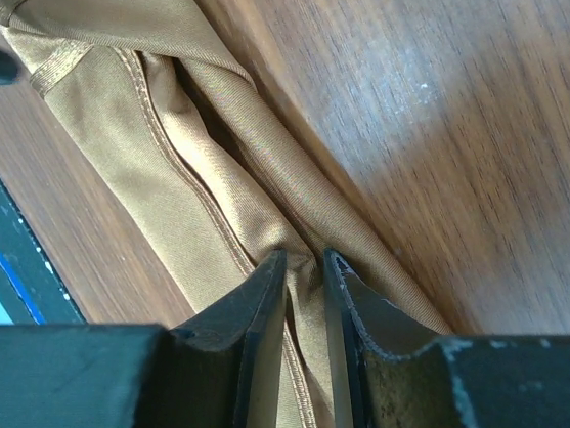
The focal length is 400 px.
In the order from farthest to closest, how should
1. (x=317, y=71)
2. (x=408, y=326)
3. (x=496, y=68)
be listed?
(x=317, y=71)
(x=496, y=68)
(x=408, y=326)

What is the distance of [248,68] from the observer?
0.140 m

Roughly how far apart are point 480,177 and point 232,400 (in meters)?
0.091

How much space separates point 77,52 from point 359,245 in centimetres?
12.7

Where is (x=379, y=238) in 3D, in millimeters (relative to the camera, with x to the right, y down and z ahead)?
(33, 8, 139)

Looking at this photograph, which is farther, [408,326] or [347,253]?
[347,253]

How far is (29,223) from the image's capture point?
0.281 meters

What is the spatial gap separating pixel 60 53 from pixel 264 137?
0.087 metres

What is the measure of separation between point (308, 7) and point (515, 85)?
0.208 ft

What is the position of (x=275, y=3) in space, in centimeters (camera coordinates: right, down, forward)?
(-0.3, -6.6, 12.5)

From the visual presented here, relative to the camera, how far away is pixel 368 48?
0.116 m

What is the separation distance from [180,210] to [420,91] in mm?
99

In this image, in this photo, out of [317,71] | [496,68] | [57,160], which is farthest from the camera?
[57,160]

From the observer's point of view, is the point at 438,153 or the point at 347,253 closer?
the point at 438,153

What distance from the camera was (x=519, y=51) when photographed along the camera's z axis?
0.096m

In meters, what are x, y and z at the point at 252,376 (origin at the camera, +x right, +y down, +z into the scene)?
(-0.006, 0.030, 0.076)

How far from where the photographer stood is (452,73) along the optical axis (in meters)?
0.106

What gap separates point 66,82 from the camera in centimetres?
16.1

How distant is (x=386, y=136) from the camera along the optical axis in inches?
4.86

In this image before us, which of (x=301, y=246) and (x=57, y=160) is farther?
(x=57, y=160)

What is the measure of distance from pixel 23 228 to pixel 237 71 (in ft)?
0.752

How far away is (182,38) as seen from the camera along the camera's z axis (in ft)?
0.442

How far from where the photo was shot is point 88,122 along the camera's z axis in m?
0.166
